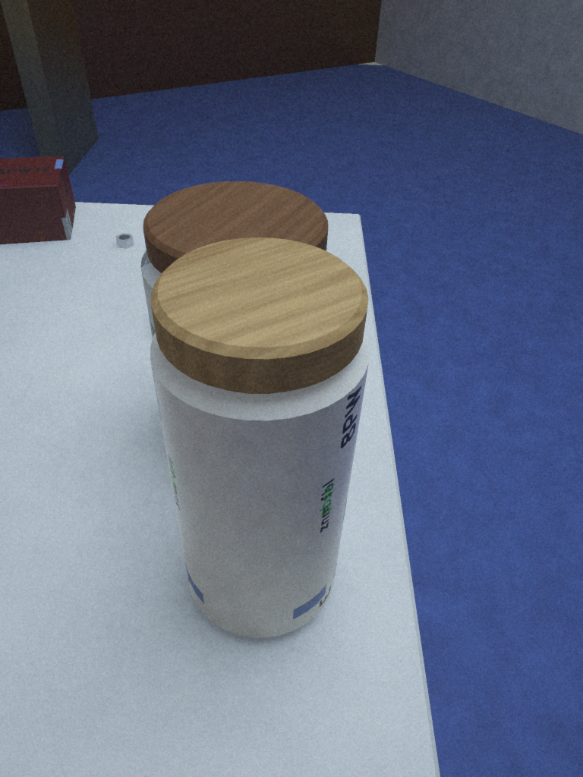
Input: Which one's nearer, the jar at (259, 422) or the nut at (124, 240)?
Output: Pretty sure it's the jar.
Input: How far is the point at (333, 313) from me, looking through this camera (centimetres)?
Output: Somewhere near 14.6 cm.
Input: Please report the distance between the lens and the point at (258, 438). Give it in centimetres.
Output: Roughly 14.9 cm from the viewpoint.
